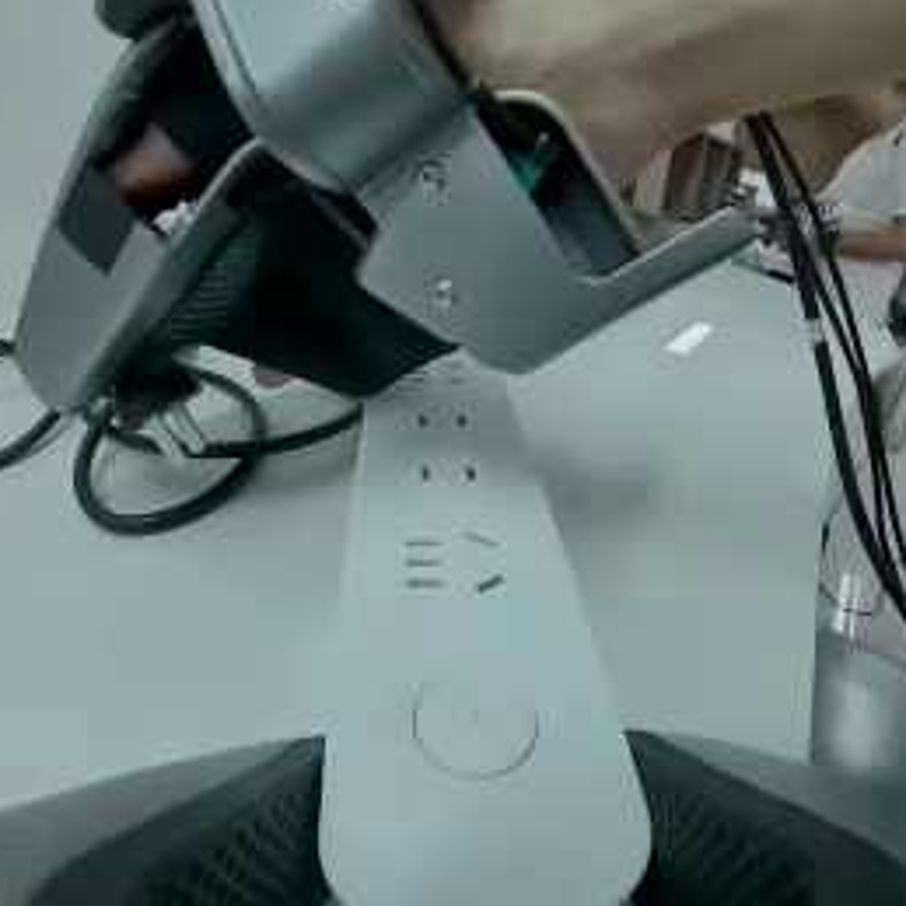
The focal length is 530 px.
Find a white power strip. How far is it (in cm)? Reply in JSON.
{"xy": [473, 645], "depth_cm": 9.8}
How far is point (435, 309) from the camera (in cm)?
10.7
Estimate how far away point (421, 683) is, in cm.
9.3
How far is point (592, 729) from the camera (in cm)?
8.6
